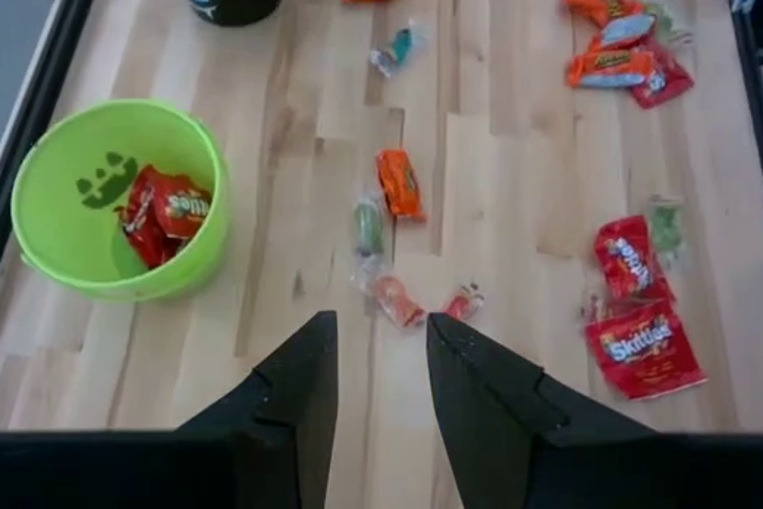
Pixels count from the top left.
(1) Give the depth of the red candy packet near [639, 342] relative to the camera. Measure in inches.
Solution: 16 inches
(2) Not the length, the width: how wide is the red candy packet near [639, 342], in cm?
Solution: 8 centimeters
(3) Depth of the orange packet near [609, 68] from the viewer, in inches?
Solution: 19 inches
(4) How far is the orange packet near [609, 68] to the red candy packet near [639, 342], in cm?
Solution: 28 centimeters
